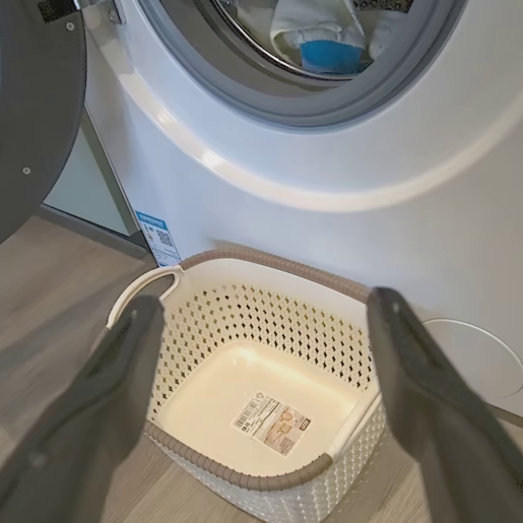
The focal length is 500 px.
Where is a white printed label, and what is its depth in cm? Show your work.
Location: (274, 422)
Edges: (244, 407), (299, 437)
Span in the image = √((299 − 244)² + (437 − 407)²) = 63 px
True span ≈ 7.2 cm
Distance from the camera = focal length × true span ÷ span in the image = 500 × 7.2 ÷ 63 = 57.1 cm
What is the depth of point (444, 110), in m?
0.35
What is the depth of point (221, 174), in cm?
52.8
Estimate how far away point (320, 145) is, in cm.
44.4
